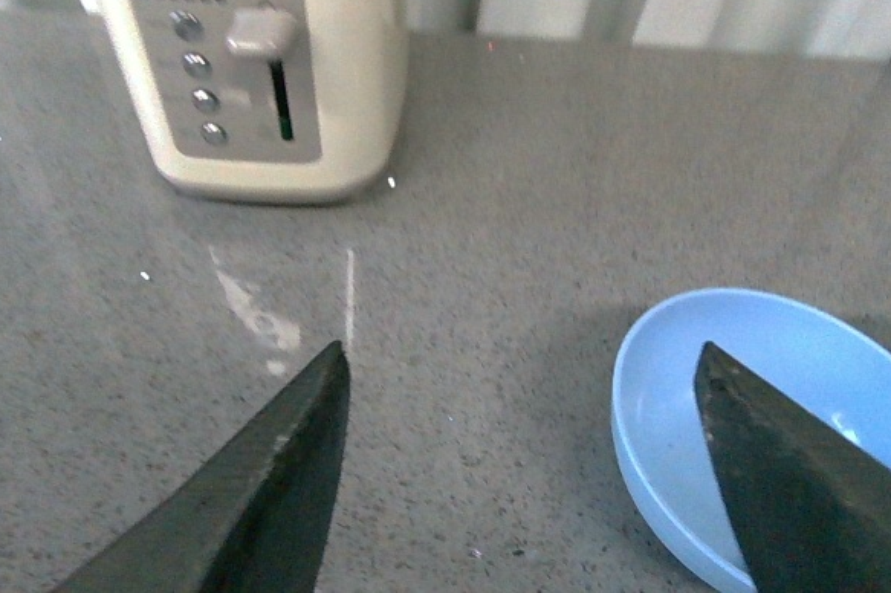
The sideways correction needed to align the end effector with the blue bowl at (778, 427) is 1.3 in right.
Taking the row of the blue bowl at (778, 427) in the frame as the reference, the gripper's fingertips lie above it.
